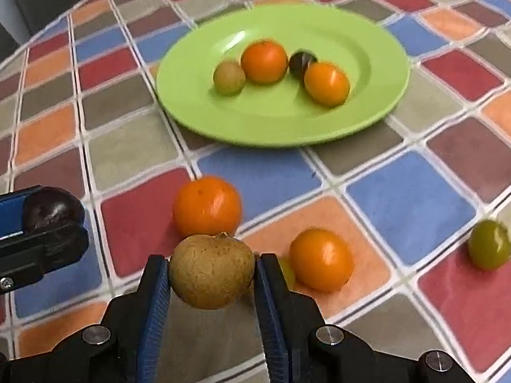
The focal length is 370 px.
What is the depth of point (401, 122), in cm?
25.5
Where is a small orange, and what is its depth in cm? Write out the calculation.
Position in the image: (207, 205)
Endpoints: (173, 207), (241, 204)
Size in the image = sqrt((241 - 173)**2 + (207 - 204)**2) = 68 px
Physical size ~ 3.8 cm
Distance = focal length * physical size / size in the image = 370 * 3.8 / 68 = 20.7 cm
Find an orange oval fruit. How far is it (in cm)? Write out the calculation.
Position in the image: (264, 60)
Endpoints: (245, 73), (285, 51)
Size in the image = sqrt((285 - 245)**2 + (73 - 51)**2) = 46 px
Physical size ~ 3.8 cm
Distance = focal length * physical size / size in the image = 370 * 3.8 / 46 = 30.6 cm
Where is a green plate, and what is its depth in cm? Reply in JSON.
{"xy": [281, 115], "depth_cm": 27.8}
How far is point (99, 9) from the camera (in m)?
0.554
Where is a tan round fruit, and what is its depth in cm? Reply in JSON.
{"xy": [211, 270], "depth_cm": 11.0}
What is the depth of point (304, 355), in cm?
7.2
